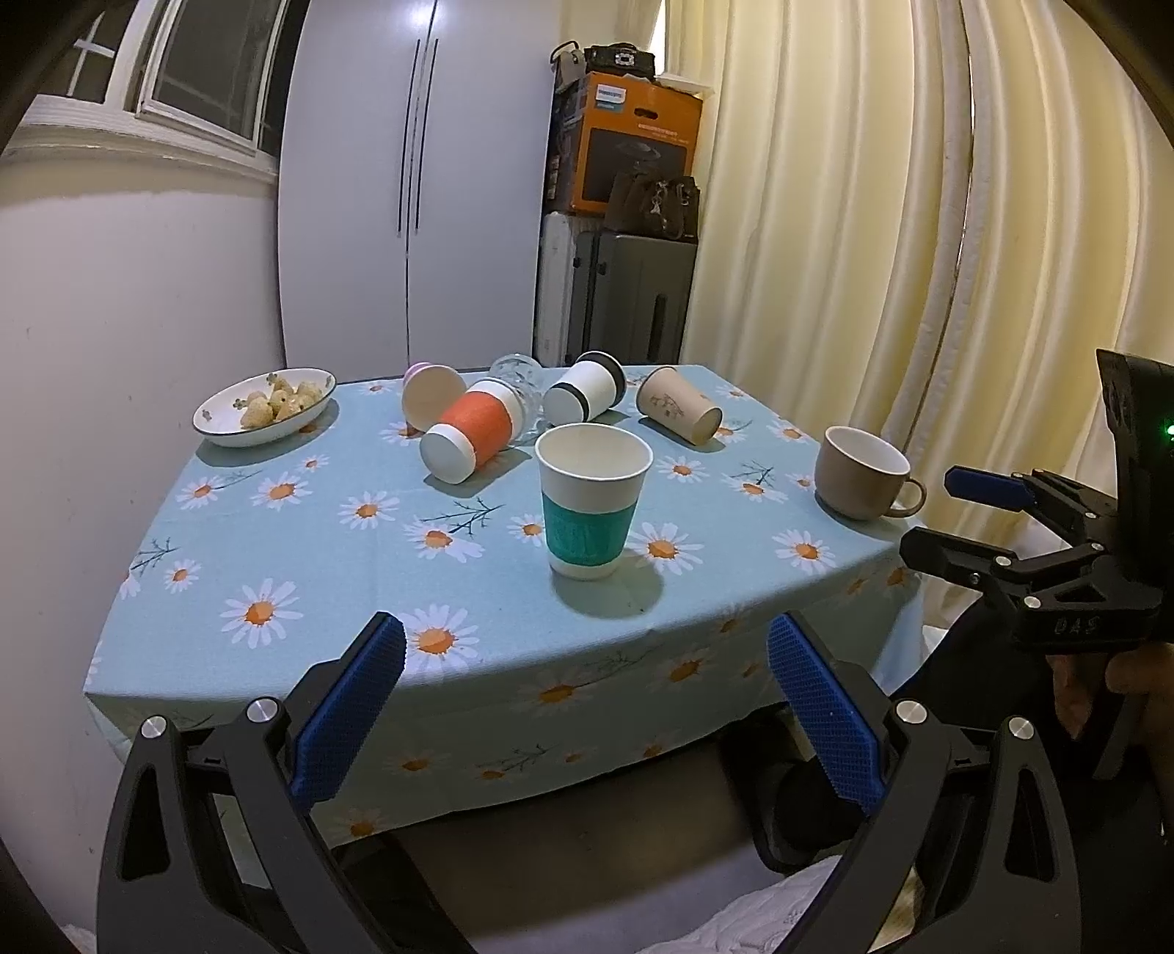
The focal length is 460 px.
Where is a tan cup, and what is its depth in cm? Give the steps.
Location: (666, 395)
Edges: (643, 381), (717, 426)
Span in the image = sqrt((717 - 643)^2 + (426 - 381)^2) = 87 px
Real span: about 10.1 cm
Distance = focal length * real span / span in the image = 460 * 10.1 / 87 = 53.4 cm
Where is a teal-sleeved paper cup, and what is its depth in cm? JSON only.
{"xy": [585, 531], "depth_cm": 28.6}
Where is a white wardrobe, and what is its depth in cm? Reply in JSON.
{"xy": [381, 289], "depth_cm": 142.6}
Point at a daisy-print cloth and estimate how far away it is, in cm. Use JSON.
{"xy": [540, 680], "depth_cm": 26.3}
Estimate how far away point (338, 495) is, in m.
0.365
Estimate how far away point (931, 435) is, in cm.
77.7
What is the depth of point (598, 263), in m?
1.277
